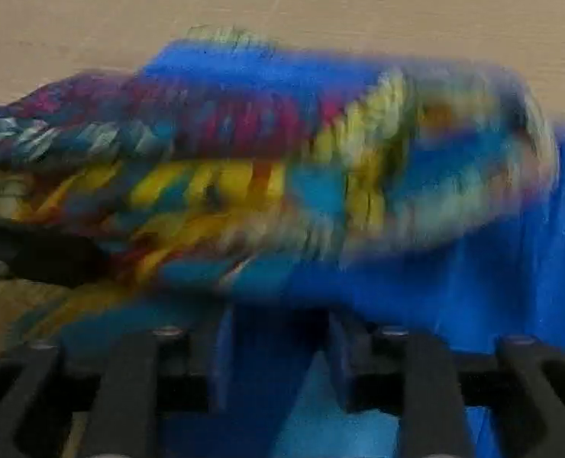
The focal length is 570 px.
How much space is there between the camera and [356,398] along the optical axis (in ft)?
0.338

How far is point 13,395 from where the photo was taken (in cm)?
7.5

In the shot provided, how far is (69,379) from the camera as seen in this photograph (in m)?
0.088

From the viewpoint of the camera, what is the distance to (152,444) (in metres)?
0.067

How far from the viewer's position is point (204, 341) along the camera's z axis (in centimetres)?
10.7

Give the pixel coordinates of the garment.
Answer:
[268, 164]

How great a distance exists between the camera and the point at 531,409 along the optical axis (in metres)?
0.074

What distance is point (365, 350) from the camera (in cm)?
10.9

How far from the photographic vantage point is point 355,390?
103 mm
